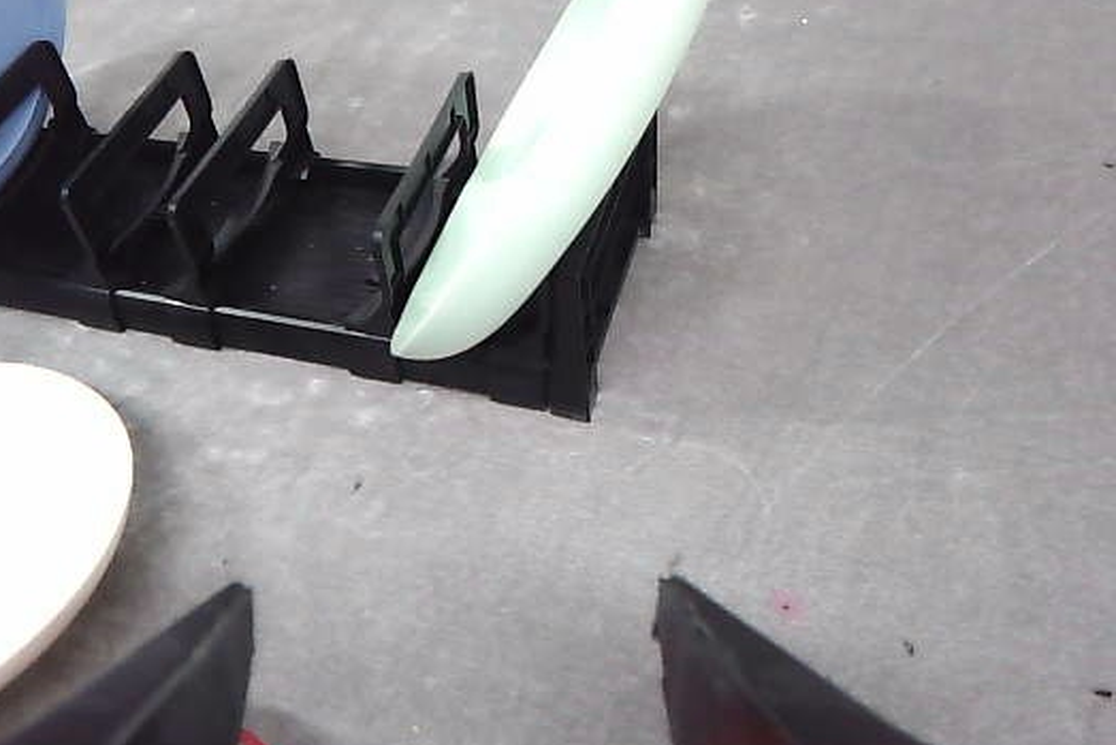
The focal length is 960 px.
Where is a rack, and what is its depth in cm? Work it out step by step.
Location: (212, 240)
Edge pixels: (214, 346), (263, 79)
Apparent span = √((263 − 214)² + (346 − 79)²) = 271 px
Actual span ≈ 11.5 cm
Depth = focal length × actual span / apparent span = 960 × 11.5 / 271 = 40.7 cm
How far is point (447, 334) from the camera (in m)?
0.302
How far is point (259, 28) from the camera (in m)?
0.590
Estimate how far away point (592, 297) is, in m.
0.353
